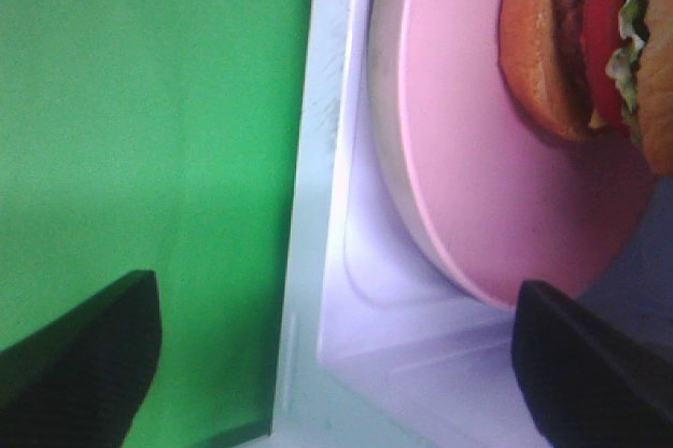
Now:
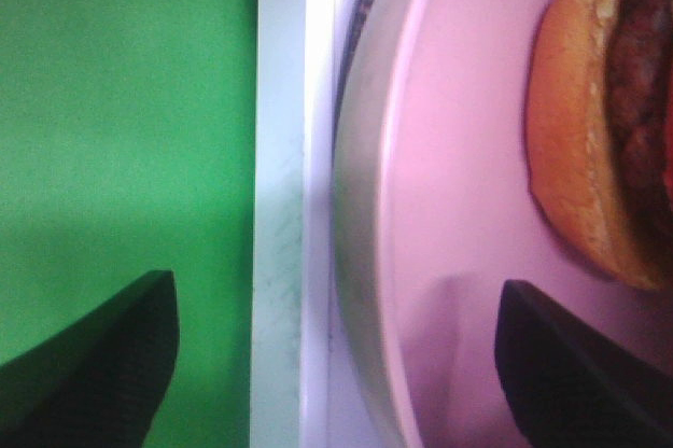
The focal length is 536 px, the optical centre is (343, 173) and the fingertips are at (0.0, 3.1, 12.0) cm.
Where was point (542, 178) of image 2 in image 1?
[506, 51]
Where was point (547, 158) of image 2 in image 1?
[511, 36]
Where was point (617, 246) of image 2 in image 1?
[551, 97]
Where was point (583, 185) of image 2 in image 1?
[532, 51]
